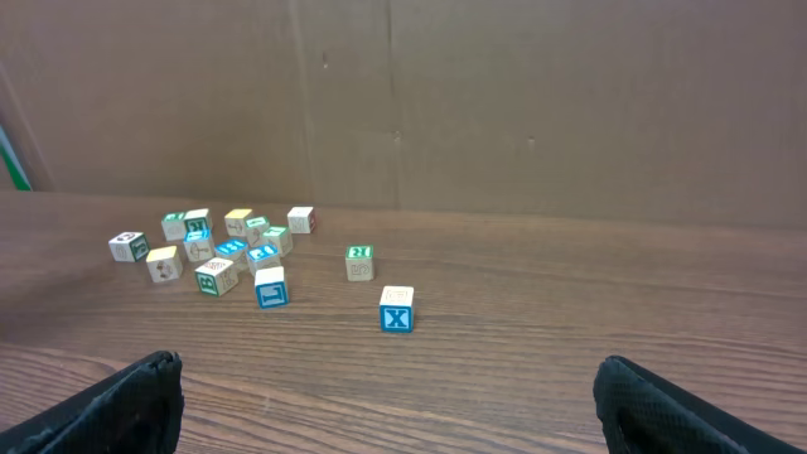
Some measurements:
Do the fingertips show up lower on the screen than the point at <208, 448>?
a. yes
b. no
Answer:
b. no
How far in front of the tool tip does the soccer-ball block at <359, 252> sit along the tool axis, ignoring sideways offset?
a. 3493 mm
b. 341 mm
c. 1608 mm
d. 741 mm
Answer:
b. 341 mm
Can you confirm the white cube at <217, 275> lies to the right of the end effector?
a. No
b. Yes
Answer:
a. No
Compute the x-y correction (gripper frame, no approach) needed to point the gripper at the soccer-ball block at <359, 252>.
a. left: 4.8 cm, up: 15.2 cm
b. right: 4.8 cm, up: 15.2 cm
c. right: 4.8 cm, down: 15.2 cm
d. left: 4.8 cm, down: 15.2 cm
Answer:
d. left: 4.8 cm, down: 15.2 cm
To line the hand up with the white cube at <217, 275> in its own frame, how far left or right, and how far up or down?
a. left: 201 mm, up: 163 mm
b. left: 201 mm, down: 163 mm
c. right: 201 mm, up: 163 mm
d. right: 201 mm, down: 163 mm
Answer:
b. left: 201 mm, down: 163 mm
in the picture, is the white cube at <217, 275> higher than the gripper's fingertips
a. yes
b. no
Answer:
a. yes
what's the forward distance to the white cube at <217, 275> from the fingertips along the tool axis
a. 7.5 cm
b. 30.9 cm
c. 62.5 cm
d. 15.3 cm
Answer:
b. 30.9 cm
